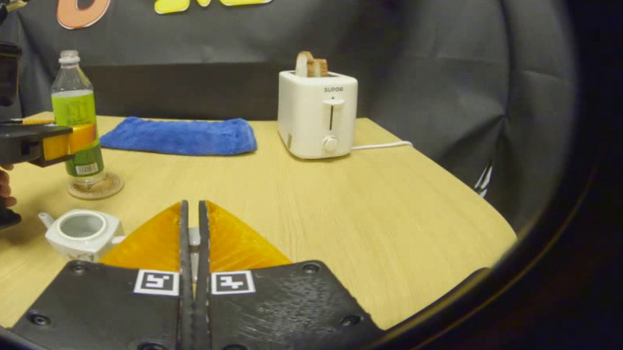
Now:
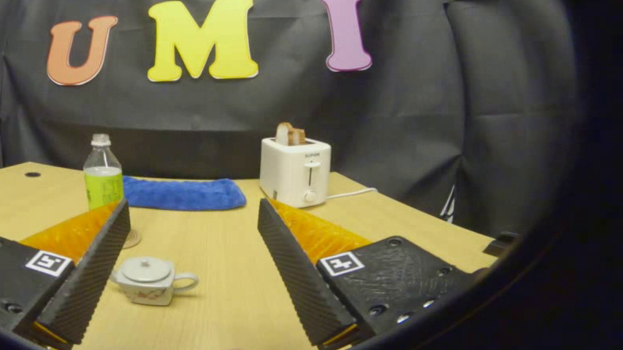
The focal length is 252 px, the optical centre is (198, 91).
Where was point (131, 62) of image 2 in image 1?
out of view
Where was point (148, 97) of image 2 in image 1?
[156, 31]
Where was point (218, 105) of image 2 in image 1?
[231, 35]
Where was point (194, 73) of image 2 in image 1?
[203, 1]
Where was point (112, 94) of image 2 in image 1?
[120, 32]
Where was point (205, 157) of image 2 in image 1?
[219, 95]
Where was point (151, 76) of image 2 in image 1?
[158, 8]
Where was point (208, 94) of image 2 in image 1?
[219, 24]
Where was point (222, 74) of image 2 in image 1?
[233, 1]
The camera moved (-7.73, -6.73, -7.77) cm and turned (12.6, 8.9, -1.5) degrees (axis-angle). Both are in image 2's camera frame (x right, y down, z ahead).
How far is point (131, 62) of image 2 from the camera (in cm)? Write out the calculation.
In image 1: out of view, so can't triangulate
Depth by eye: about 85.1 cm
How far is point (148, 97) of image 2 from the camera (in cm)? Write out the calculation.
In image 1: (156, 31)
Lens distortion: too large to triangulate
Depth by eye: about 82.0 cm
